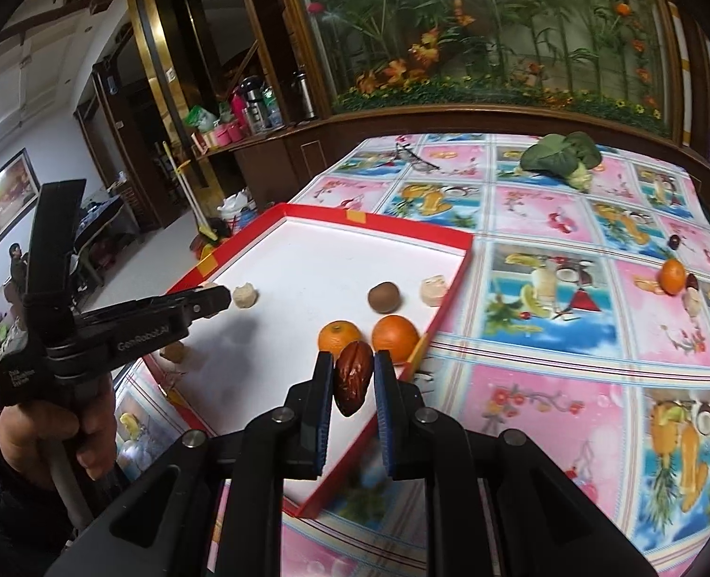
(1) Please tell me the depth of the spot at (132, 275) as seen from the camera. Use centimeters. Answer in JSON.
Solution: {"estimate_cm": 220.2}
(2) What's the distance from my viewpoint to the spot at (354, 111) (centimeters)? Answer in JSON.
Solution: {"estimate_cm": 120.1}
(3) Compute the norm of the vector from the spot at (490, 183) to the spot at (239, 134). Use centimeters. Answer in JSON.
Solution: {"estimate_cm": 161.2}
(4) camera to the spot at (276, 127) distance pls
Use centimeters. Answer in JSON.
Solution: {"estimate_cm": 137.6}
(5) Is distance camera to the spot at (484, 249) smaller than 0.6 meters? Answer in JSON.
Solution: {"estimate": true}
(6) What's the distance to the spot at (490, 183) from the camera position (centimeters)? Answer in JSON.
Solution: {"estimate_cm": 36.6}
